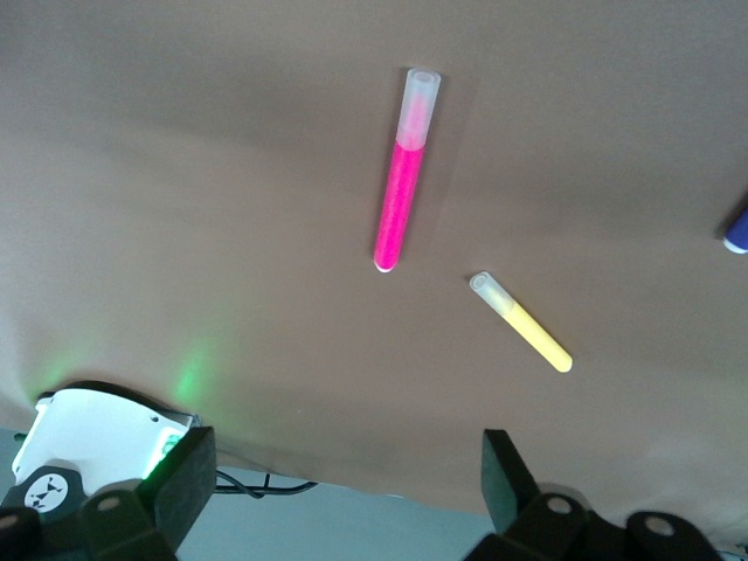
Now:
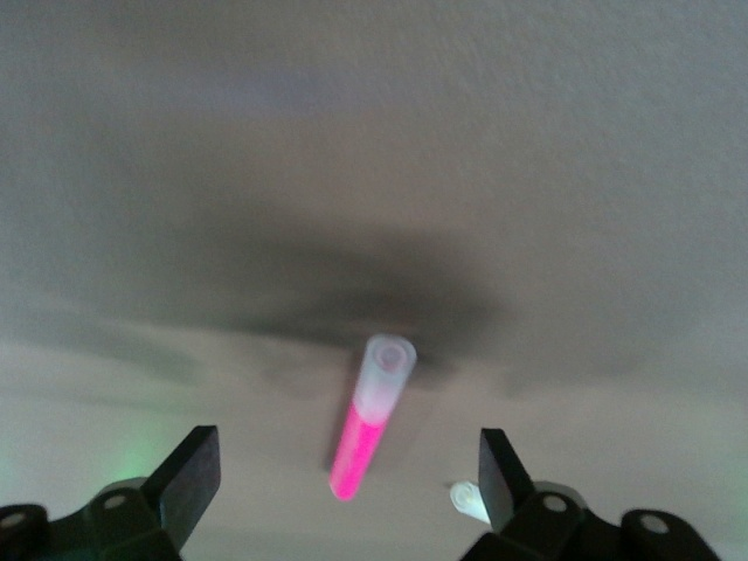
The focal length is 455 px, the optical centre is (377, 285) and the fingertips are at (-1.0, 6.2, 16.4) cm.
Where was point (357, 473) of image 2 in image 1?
[398, 224]
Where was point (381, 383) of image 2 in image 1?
[419, 94]
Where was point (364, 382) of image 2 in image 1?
[405, 108]
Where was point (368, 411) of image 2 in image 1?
[408, 137]
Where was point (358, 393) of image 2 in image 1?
[400, 125]
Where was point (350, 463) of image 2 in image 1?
[392, 208]
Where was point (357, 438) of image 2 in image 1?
[399, 173]
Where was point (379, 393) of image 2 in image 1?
[417, 106]
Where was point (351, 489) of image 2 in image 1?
[393, 250]
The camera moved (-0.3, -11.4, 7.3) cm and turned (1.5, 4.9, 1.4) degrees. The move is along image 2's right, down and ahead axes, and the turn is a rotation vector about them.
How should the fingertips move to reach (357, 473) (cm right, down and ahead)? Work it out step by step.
Same point in image 1: (398, 224)
Lens distortion: small
Corrected for the turn = (398, 224) rotated by (-1.5, -4.9, -1.4) degrees = (358, 236)
Shift in y = 236 - 473 = -237 px
Pixels from centre = 236 - 285 = -49 px
Depth = (focal length * move down - pixels from centre * move ahead) / shift = (455 * (-11.4) - (-49) * 7.3) / (-237) = (-5187 - (-357.7)) / (-237) = -4829.3 / (-237) = 20.4 cm
Right of the camera = (x - centre x) * depth / focal length = (357 - 377) * 20.4 / 455 = -0.9 cm
Down from the camera = (y - centre y) * depth / focal length = (473 - 285) * 20.4 / 455 = 8.4 cm
Offset = (right, down, depth) - fingertips = (-0.9, 8.4, 20.4) - (-1.0, 6.2, 16.4) = (0.1, 2.2, 4.0) cm
Between the fingers? no
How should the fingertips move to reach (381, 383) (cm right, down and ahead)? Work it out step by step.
Same point in image 1: (419, 94)
Lens distortion: small
Corrected for the turn = (419, 94) rotated by (-1.5, -4.9, -1.4) degrees = (375, 108)
Shift in y = 108 - 383 = -275 px
Pixels from centre = 108 - 285 = -177 px
Depth = (focal length * move down - pixels from centre * move ahead) / shift = (455 * (-11.4) - (-177) * 7.3) / (-275) = (-5187 - (-1292.1)) / (-275) = -3894.9 / (-275) = 14.2 cm
Right of the camera = (x - centre x) * depth / focal length = (381 - 377) * 14.2 / 455 = 0.1 cm
Down from the camera = (y - centre y) * depth / focal length = (383 - 285) * 14.2 / 455 = 3.1 cm
Offset = (right, down, depth) - fingertips = (0.1, 3.1, 14.2) - (-1.0, 6.2, 16.4) = (1.1, -3.1, -2.2) cm
Between the fingers? no
